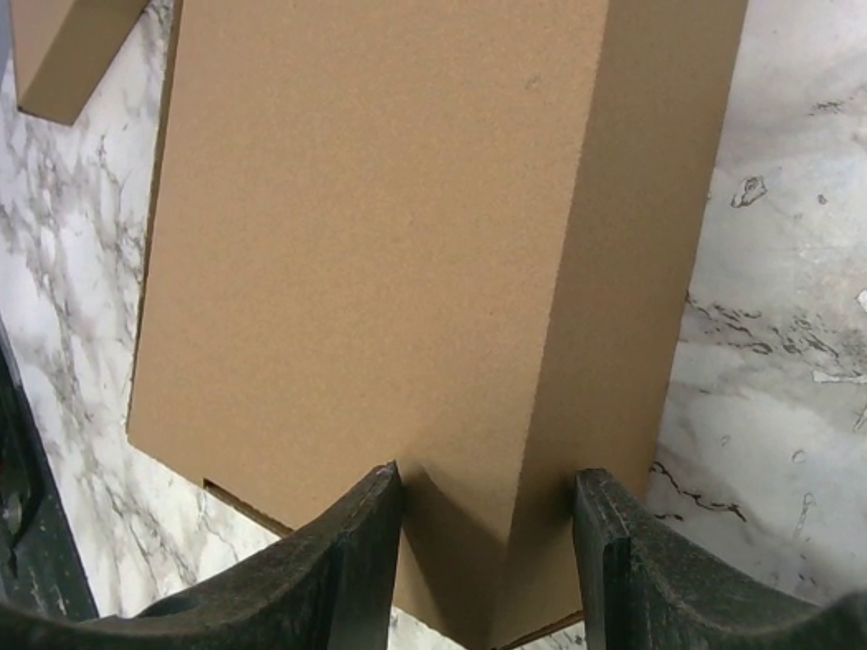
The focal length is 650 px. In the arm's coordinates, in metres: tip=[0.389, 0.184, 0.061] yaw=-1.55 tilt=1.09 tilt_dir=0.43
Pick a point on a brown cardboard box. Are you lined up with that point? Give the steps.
Brown cardboard box: pixel (426, 221)
Where the gripper would land if lowered straight down: (490, 478)
Error right in the image ≈ -0.008 m
Error up in the image ≈ 0.058 m
Image right, in the arm's axes = (cos(yaw), sin(yaw)) = (cos(-1.55), sin(-1.55)) = (0.021, -1.000)
Image up, in the arm's axes = (-sin(yaw), cos(yaw)) = (1.000, 0.021)
Move = error right · image right + error up · image up = -0.008 · (0.021, -1.000) + 0.058 · (1.000, 0.021) = (0.058, 0.009) m
Target = tip + move = (0.389, 0.184) + (0.058, 0.009) = (0.447, 0.193) m
Length of the move = √(0.058² + 0.009²) = 0.059 m
Lined up (within 0.02 m)? 0.059 ≥ 0.02, so no
